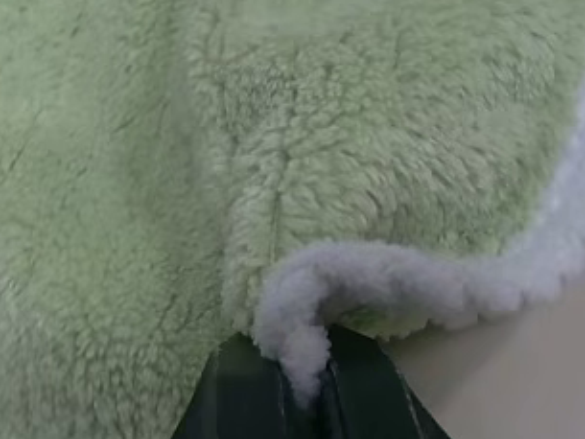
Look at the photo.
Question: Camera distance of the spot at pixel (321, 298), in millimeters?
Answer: Roughly 79mm

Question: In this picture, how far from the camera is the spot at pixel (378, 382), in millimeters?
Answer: Roughly 73mm

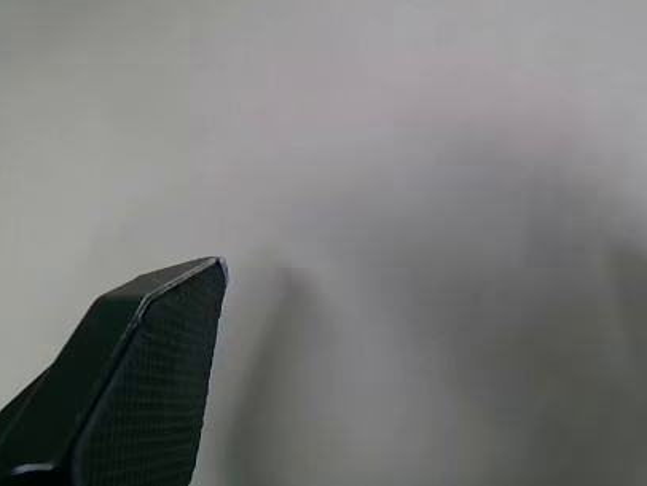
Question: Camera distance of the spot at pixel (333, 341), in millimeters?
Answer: Roughly 117mm

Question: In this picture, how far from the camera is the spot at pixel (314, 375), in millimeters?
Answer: Roughly 114mm

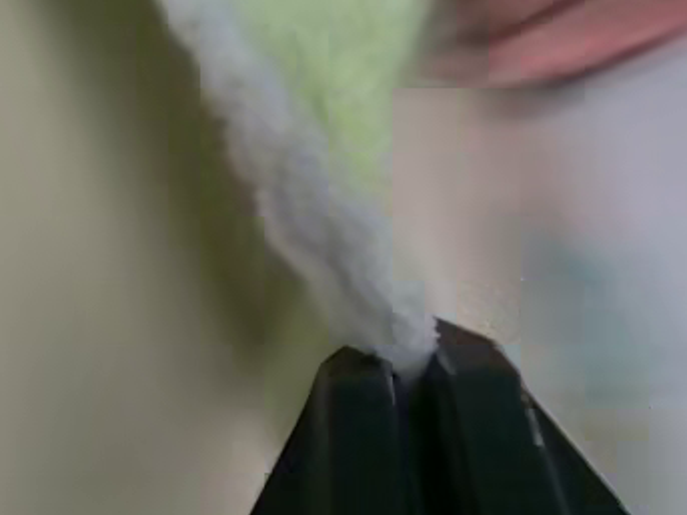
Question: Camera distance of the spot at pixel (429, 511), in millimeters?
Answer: Roughly 69mm

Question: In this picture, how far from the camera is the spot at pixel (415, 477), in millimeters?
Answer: Roughly 69mm

